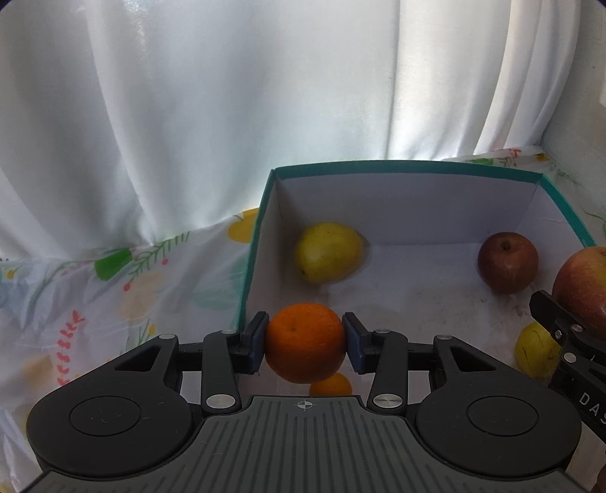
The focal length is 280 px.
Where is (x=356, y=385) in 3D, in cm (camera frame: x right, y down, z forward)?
(4.4, 11.2, 21.2)

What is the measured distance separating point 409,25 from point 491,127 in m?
0.24

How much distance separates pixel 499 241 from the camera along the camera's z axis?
0.760 feet

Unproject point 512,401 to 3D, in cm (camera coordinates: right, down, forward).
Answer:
(5.3, 3.9, 4.9)

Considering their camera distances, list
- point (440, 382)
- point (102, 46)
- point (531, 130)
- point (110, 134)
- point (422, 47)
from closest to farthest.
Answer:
1. point (440, 382)
2. point (102, 46)
3. point (110, 134)
4. point (422, 47)
5. point (531, 130)

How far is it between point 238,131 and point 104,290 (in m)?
0.26

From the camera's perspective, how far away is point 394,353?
0.09 meters

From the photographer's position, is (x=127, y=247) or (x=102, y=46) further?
(x=127, y=247)

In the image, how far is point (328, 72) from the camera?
249mm

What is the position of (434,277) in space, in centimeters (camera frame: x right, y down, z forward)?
(13.6, 2.9, 26.9)

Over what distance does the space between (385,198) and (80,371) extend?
379 mm

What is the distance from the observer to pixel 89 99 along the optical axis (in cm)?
17.8

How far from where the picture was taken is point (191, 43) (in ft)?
0.60

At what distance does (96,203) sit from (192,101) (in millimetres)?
164

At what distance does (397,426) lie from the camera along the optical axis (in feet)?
0.17

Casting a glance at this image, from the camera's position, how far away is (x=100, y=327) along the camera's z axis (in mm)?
263

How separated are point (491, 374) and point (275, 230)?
19.7 centimetres

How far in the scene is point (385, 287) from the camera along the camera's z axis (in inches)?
10.59

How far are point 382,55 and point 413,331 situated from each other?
0.28m

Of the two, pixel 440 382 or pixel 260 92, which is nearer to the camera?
pixel 440 382

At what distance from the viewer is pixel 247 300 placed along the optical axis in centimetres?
15.8

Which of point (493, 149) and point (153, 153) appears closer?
point (153, 153)

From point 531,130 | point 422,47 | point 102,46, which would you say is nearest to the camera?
point 102,46
